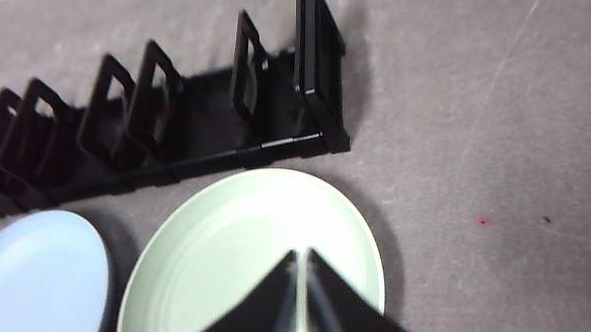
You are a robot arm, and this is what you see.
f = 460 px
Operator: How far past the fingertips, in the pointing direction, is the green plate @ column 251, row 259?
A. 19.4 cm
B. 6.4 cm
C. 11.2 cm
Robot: A
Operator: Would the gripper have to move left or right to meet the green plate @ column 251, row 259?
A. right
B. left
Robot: B
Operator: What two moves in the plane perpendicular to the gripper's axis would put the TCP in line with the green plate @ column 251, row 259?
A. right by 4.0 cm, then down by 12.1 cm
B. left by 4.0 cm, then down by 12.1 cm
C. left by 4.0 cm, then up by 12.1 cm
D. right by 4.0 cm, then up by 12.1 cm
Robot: B
